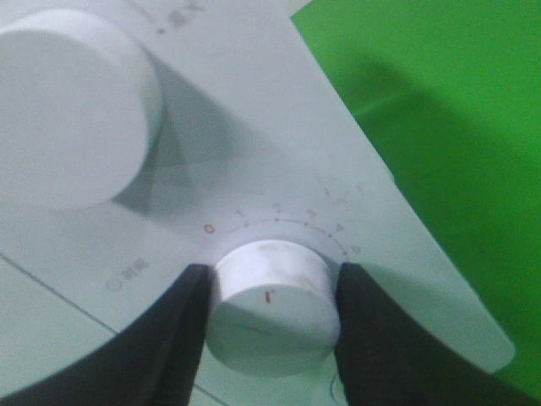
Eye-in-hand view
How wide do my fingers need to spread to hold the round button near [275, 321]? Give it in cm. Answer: 3.2 centimetres
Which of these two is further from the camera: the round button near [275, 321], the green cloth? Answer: The green cloth
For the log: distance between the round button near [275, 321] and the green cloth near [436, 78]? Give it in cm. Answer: 33.6 centimetres
